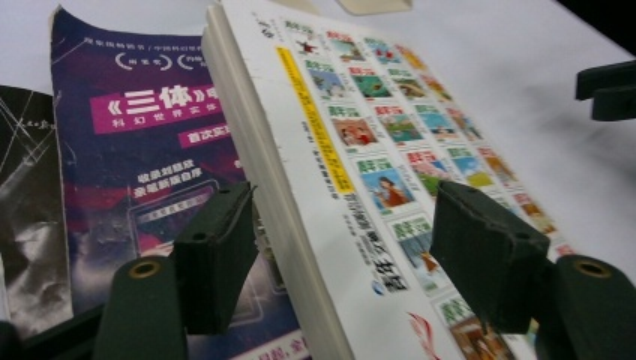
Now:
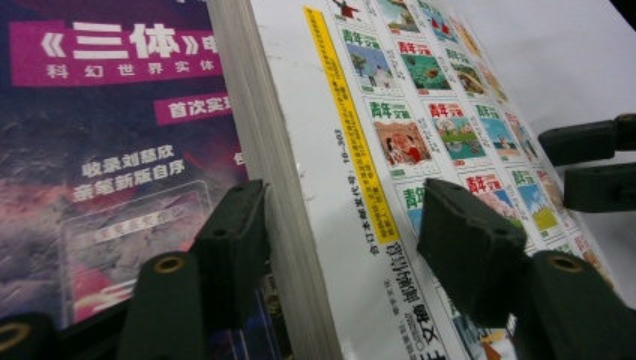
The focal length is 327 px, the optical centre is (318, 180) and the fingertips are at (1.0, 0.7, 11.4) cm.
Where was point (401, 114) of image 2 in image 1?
[352, 114]
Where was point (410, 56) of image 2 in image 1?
[358, 76]
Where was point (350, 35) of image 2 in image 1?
[311, 63]
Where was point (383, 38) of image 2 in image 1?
[336, 65]
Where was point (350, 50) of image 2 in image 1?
[311, 73]
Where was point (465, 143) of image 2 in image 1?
[405, 131]
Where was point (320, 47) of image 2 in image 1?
[288, 71]
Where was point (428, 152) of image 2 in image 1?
[374, 137]
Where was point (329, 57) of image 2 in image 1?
[295, 77]
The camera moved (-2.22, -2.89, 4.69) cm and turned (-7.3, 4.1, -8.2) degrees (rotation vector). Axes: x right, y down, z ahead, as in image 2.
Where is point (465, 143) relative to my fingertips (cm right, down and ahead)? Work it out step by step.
Match in image 1: (405, 131)
Lens distortion: small
With the camera's turn undone = (405, 131) rotated by (7.3, -4.1, 8.2) degrees = (391, 100)
Shift in x = 391 − 465 = -74 px
Pixels from centre = 391 − 318 = 73 px
Depth = (focal length × move right − pixels from centre × move ahead) / shift = (327 × (-2.22) − 73 × 4.69) / (-74) = (-725.94 − 342.37) / (-74) = -1068.31 / (-74) = 14.4 cm
Right of the camera = (x − centre x) × depth / focal length = (465 − 318) × 14.4 / 327 = 6.5 cm
Down from the camera = (y − centre y) × depth / focal length = (143 − 180) × 14.4 / 327 = -1.6 cm
Offset = (right, down, depth) − fingertips = (6.5, -1.6, 14.4) − (1.0, 0.7, 11.4) = (5.5, -2.3, 3.0) cm
If I closed now, would that point be between the fingertips? no
